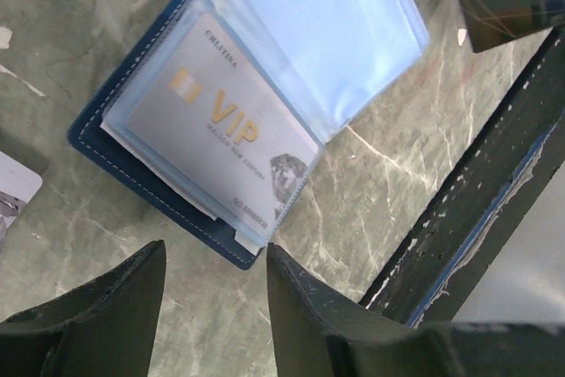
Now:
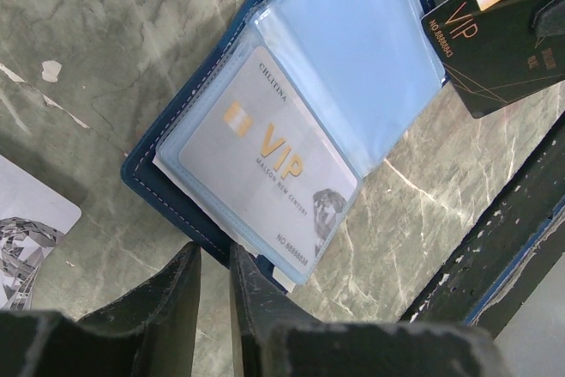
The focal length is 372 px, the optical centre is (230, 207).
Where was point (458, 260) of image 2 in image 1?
[425, 225]
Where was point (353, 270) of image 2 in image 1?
[323, 236]
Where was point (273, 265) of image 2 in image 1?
[234, 230]
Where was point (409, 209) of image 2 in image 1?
[374, 174]
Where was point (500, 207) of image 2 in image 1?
[462, 172]
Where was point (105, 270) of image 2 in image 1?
[73, 241]
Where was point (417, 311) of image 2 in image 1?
[388, 276]
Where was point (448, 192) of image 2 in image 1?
[411, 158]
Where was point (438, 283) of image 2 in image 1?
[407, 248]
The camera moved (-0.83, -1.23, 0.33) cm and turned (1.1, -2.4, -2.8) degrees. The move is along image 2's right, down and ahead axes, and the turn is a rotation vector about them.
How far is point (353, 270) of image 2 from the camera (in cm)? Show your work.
Same point in image 1: (323, 236)
Lens distortion: small
Without the rotation = (323, 236) rotated by (-1.1, 2.4, 2.8) degrees = (338, 249)
Disparity in y = 249 - 270 = -21 px
Pixels from centre = 249 - 207 = 42 px
Depth = (focal length * move down - pixels from centre * move ahead) / disparity = (372 * (-1.23) - 42 * 0.33) / (-21) = (-457.56 - 13.86) / (-21) = -471.42 / (-21) = 22.4 cm
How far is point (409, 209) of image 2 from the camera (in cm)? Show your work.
Same point in image 1: (374, 174)
Lens distortion: small
Without the rotation = (374, 174) rotated by (-1.1, 2.4, 2.8) degrees = (393, 188)
Disparity in y = 188 - 209 = -21 px
Pixels from centre = 188 - 207 = -19 px
Depth = (focal length * move down - pixels from centre * move ahead) / disparity = (372 * (-1.23) - (-19) * 0.33) / (-21) = (-457.56 - (-6.27)) / (-21) = -451.29 / (-21) = 21.5 cm
